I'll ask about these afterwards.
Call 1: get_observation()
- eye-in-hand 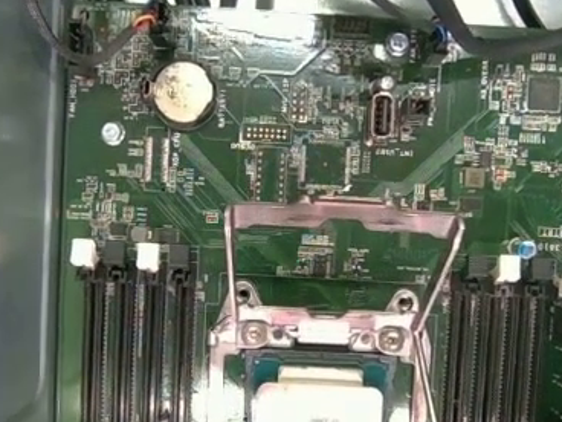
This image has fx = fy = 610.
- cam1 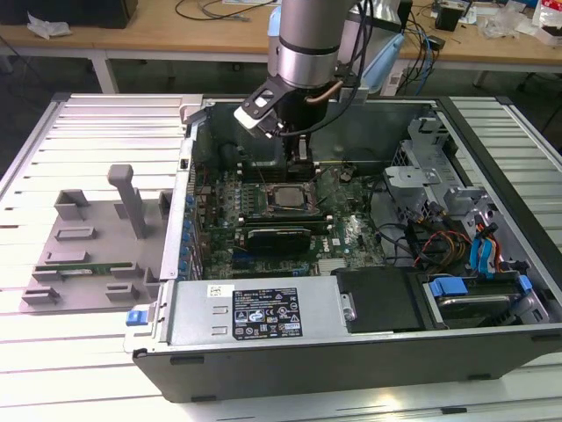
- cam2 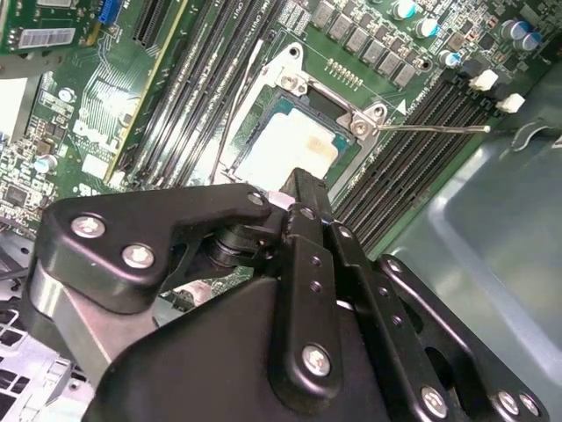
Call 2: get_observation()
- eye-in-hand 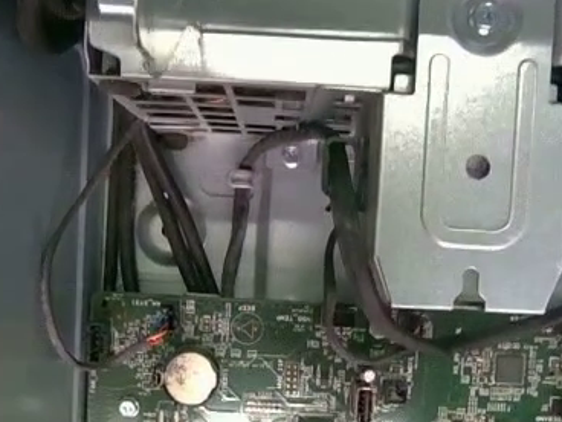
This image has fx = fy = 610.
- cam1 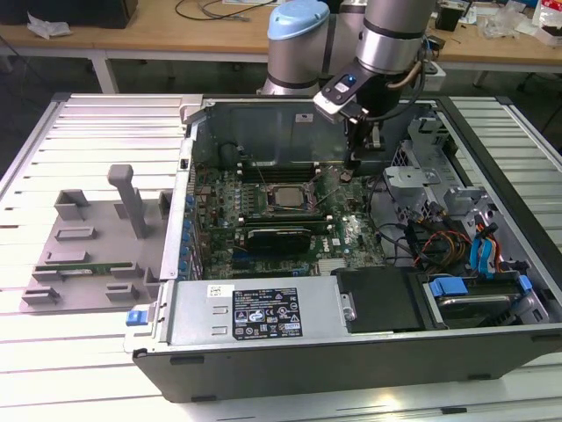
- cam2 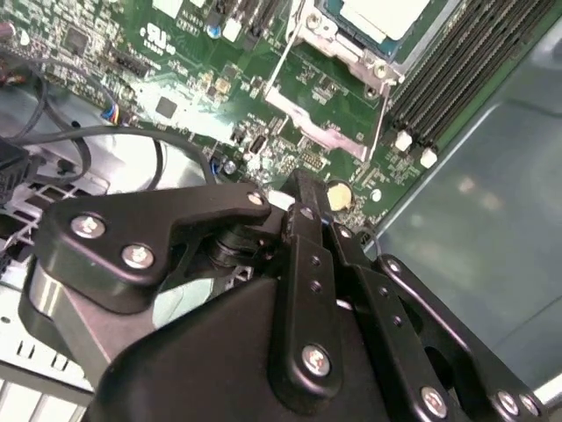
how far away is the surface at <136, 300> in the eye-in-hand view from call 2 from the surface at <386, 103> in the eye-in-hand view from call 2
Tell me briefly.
approx 131mm
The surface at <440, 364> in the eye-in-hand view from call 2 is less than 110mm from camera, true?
No
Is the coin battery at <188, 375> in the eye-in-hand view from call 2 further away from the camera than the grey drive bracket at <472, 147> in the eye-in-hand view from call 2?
Yes
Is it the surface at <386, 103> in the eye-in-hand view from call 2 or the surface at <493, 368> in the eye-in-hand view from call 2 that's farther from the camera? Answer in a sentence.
The surface at <493, 368> in the eye-in-hand view from call 2 is the farther one.
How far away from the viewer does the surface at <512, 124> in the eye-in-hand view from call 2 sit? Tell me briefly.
150mm from the camera.
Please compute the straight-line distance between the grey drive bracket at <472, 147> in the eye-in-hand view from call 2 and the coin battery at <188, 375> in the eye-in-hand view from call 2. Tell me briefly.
Around 136mm.
